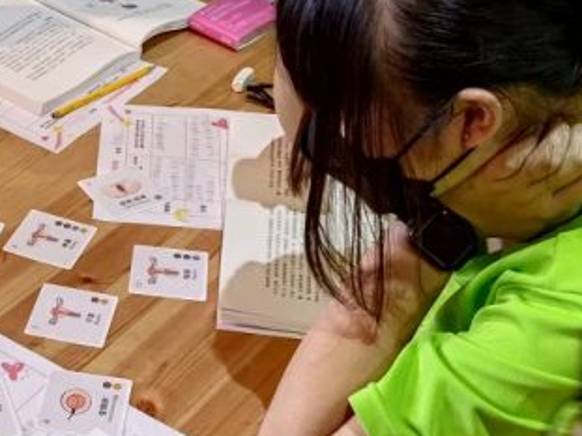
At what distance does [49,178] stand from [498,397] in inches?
24.7

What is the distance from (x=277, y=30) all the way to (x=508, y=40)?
8.8 inches

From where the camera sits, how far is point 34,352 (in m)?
1.12

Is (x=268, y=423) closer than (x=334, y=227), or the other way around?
(x=268, y=423)

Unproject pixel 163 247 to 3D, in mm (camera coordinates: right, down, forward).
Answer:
(-150, 35, 1292)

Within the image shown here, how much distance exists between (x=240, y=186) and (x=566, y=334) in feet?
1.69

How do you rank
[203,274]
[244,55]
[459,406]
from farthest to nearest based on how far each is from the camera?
1. [244,55]
2. [203,274]
3. [459,406]

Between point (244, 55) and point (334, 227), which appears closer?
point (334, 227)

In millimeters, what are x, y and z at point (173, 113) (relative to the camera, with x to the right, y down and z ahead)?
(-163, -145, 1514)

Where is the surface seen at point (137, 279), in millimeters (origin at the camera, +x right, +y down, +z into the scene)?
(-174, 70, 1239)

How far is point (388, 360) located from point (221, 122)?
20.3 inches

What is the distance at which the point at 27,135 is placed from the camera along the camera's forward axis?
1417 mm

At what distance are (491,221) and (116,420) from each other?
0.42 metres

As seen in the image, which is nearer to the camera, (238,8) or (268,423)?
(268,423)

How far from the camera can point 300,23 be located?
1085 millimetres

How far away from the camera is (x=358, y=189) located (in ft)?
3.78

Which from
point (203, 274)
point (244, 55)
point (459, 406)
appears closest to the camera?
point (459, 406)

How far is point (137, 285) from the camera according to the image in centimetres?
123

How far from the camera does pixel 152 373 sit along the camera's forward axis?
3.72 ft

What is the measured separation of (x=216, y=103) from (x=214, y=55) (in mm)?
127

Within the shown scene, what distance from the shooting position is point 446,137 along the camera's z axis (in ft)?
3.47

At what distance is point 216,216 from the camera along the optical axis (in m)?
1.36

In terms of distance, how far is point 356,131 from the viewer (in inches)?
42.8
